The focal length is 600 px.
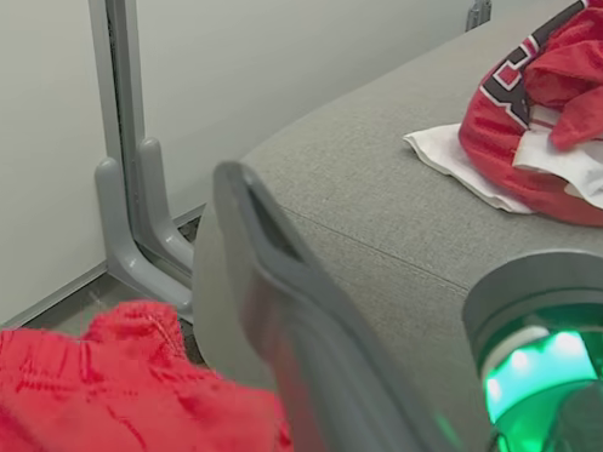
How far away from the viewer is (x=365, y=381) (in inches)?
2.78

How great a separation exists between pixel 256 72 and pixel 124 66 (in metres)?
0.287

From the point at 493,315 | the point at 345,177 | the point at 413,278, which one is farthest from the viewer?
the point at 345,177

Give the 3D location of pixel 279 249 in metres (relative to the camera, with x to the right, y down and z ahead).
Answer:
(-0.003, 0.003, 0.085)

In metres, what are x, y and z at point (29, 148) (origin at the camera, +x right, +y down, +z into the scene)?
(-0.320, -0.089, 0.666)

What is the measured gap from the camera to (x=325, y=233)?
51.4cm

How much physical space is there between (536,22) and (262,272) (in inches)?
36.50

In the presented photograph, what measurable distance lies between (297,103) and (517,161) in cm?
67.3

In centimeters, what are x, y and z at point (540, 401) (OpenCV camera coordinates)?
(4.8, 3.6, 14.8)

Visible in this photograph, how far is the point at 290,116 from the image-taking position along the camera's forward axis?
111.4cm

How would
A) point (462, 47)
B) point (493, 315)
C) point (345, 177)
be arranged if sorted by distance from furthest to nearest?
point (462, 47) → point (345, 177) → point (493, 315)

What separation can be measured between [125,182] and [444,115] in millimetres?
457

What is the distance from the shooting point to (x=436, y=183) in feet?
1.724

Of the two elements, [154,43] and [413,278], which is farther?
[154,43]

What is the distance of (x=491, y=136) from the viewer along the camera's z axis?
50.8cm

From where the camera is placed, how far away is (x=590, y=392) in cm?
14.2

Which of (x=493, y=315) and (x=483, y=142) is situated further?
(x=483, y=142)

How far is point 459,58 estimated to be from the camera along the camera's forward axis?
2.564 ft

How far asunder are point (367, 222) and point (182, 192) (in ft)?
1.641

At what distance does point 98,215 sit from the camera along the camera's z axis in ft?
2.652

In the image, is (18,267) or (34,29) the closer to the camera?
(34,29)

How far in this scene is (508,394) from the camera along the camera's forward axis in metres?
0.153

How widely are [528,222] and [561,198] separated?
27mm
